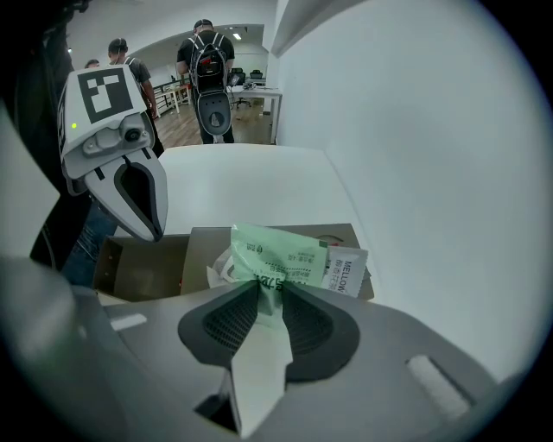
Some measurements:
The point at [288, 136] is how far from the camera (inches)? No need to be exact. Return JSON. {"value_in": 42}
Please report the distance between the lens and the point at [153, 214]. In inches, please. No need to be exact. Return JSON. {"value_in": 5}
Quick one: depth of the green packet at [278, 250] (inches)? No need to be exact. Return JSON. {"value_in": 4}
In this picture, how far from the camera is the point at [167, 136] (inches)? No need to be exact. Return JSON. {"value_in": 81}
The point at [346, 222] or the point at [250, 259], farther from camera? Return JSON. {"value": "point at [346, 222]"}
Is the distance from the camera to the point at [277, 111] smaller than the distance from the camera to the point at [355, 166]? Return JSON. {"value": false}
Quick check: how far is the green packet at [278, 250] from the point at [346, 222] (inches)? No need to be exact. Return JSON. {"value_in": 9}
